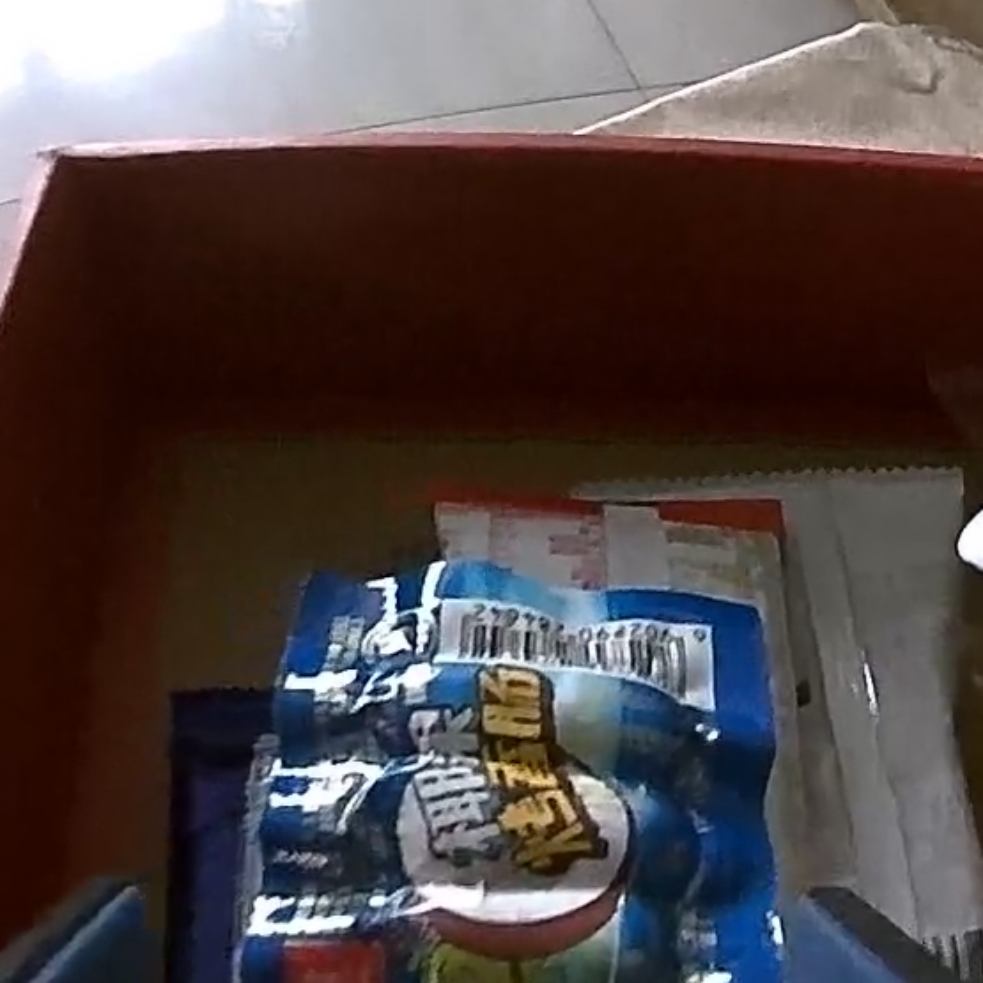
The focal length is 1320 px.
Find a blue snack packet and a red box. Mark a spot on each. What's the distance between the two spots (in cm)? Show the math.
Blue snack packet: pixel (509, 934), depth ~ 15.4 cm
Red box: pixel (234, 358), depth ~ 24.4 cm
Offset across the image ~ 9.8 cm
Depth offset = 24.4 - 15.4 = 9.0 cm
Straight-line distance = sqrt(offset across the image**2 + depth offset**2) = sqrt(9.8**2 + 9.0**2) = 13.3 cm
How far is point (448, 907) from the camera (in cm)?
15.6
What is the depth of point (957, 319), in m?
0.226
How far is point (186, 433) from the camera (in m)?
0.252
